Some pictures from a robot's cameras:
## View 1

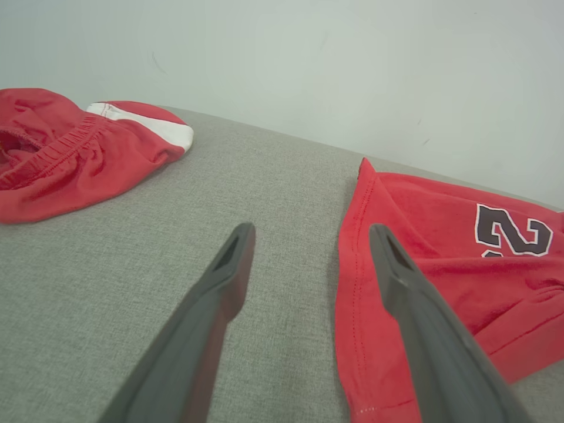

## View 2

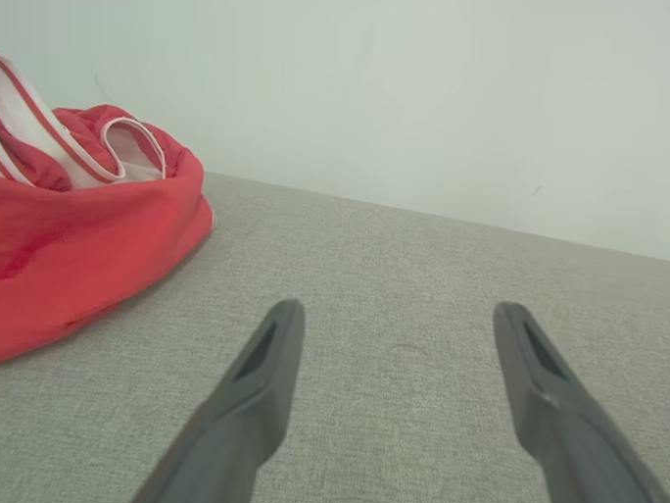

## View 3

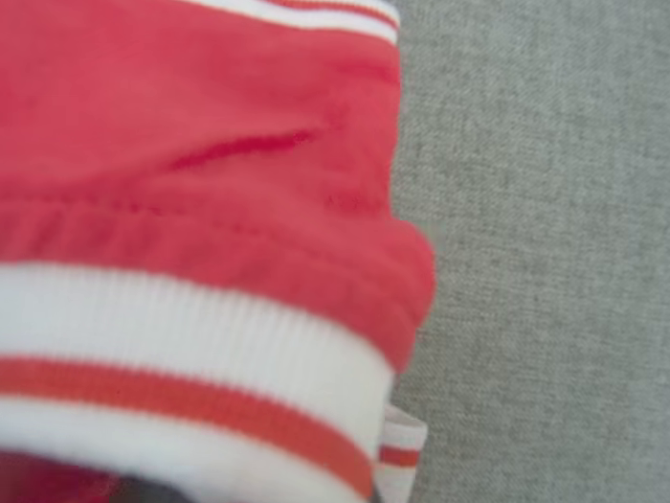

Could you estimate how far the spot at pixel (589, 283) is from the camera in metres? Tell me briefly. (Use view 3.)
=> Close to 0.120m.
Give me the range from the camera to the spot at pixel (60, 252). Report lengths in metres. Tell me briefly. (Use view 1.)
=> About 0.204m from the camera.
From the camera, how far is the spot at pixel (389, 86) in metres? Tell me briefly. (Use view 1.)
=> Close to 0.558m.
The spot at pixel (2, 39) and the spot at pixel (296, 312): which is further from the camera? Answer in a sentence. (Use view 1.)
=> I'd go with the spot at pixel (2, 39).
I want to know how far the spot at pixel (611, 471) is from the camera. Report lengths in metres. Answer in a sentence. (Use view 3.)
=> I'd estimate 0.122m.
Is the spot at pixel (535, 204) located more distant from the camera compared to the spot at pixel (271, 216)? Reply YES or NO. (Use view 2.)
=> YES
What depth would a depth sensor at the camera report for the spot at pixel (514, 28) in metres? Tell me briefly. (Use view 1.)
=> Estimated at 0.475m.
